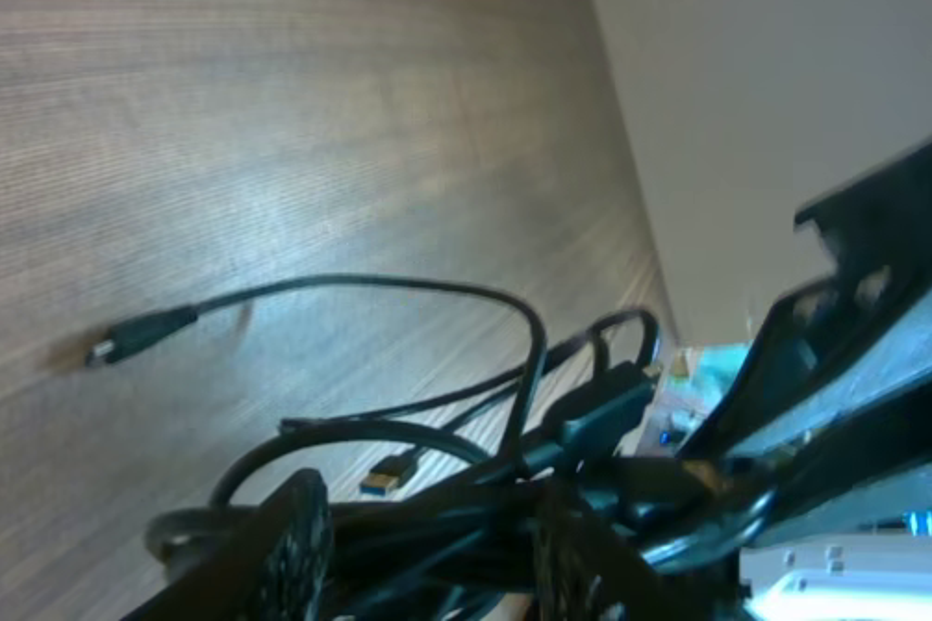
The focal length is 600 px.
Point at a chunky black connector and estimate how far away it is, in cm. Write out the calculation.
Pixel: (130, 336)
Edges: (85, 359), (192, 306)
Span in pixels = sqrt((192 - 85)**2 + (359 - 306)**2) = 119 px
Actual span ~ 5.2 cm
Depth = focal length * actual span / span in pixels = 600 * 5.2 / 119 = 26.2 cm
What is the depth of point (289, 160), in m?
0.355
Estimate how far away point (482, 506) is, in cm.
10.9
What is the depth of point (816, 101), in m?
0.779
